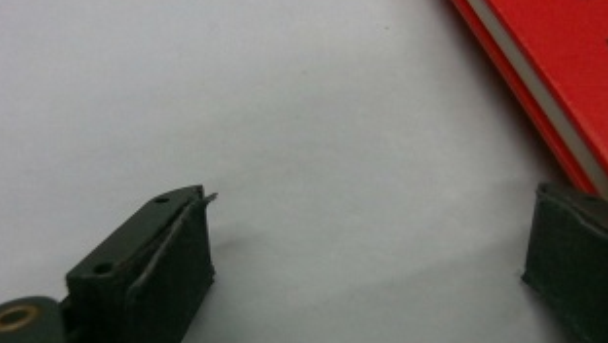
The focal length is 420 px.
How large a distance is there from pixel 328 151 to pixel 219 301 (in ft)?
0.16

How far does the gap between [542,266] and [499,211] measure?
0.093 feet

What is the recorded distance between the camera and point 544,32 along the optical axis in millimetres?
103

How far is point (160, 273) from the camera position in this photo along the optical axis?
0.228 feet

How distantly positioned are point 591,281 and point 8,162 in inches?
5.69

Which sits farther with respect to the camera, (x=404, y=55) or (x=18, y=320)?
(x=404, y=55)

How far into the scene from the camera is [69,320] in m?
0.06

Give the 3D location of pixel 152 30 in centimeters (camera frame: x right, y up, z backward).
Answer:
(-5.0, 4.7, -14.5)

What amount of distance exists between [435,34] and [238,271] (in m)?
0.10

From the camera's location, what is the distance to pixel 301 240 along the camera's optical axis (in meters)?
0.11

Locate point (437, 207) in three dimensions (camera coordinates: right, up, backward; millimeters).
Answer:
(36, -10, -110)

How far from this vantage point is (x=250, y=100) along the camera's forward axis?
12.9 centimetres

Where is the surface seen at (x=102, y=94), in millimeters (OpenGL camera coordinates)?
(-61, 23, -133)

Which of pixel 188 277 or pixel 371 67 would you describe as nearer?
pixel 188 277

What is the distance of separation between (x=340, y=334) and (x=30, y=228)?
0.275 ft

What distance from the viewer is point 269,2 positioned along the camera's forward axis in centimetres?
14.8

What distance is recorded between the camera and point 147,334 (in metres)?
0.07

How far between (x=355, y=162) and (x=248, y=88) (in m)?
0.04

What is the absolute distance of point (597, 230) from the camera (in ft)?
0.22

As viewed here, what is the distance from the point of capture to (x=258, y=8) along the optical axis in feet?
0.48

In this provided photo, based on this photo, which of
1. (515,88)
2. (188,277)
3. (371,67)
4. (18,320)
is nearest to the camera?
(18,320)

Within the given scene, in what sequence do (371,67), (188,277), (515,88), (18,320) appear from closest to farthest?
(18,320) < (188,277) < (515,88) < (371,67)

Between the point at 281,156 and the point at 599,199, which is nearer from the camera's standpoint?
the point at 599,199
